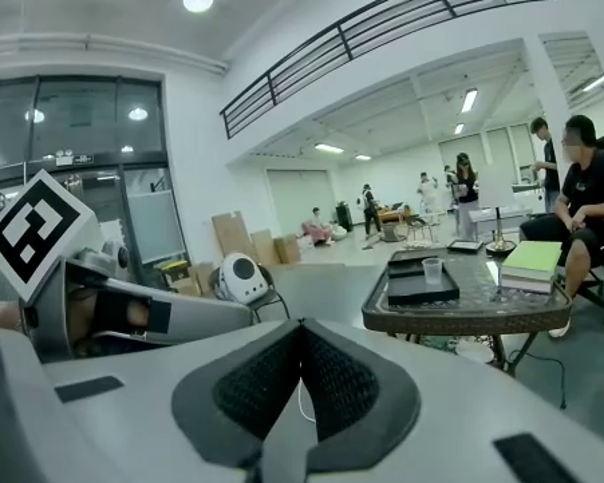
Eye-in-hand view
- Report the depth value at point (225,238).
(1) 0.39 m
(2) 1.77 m
(3) 0.83 m
(4) 3.78 m
- (4) 3.78 m
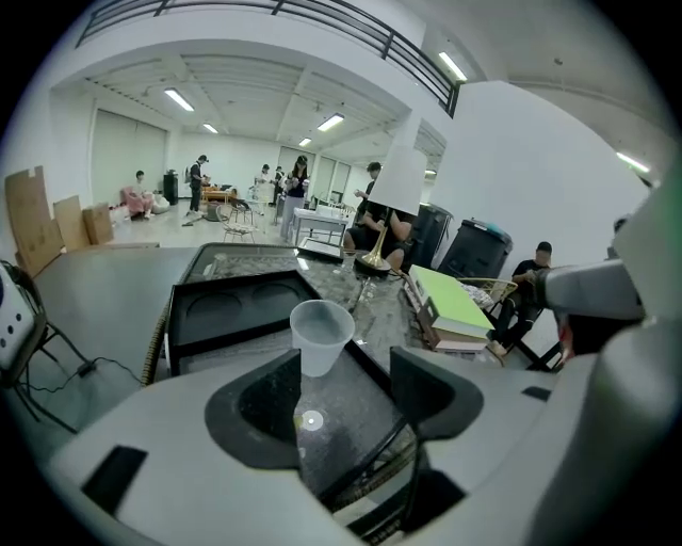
- Report the depth value at point (453,257).
(1) 1.57 m
(2) 3.16 m
- (1) 1.57 m
